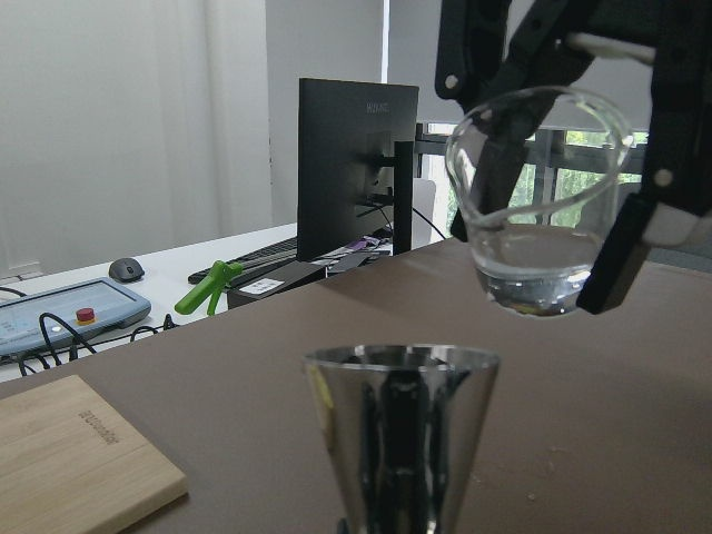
When you look at this picture and think about how far things are from the camera, which would you say is nearer, the spot at (203, 60) or the spot at (387, 250)? spot at (387, 250)
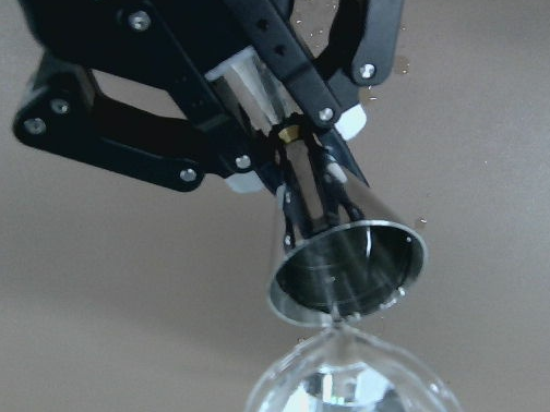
When you look at this picture and think about how far things are from the camera, which would you say is nearer, the spot at (46, 166) or the spot at (327, 227)? spot at (327, 227)
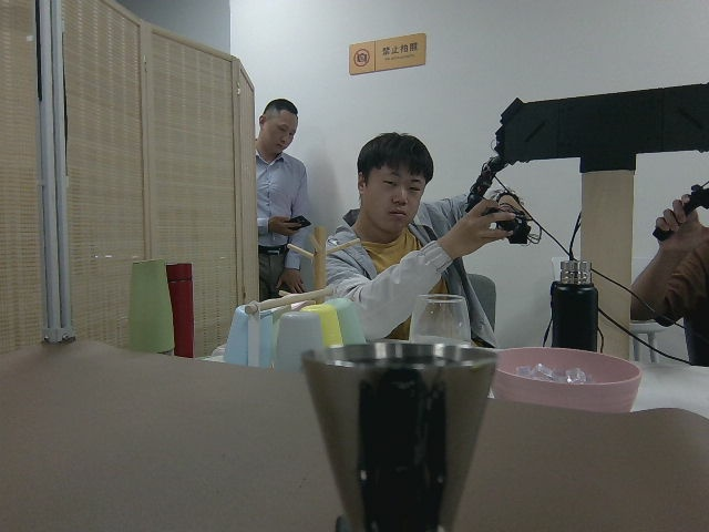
When you look at this picture and think about how far things are from the camera, which would you say is nearer, the spot at (73, 368) or the spot at (445, 60)? spot at (73, 368)
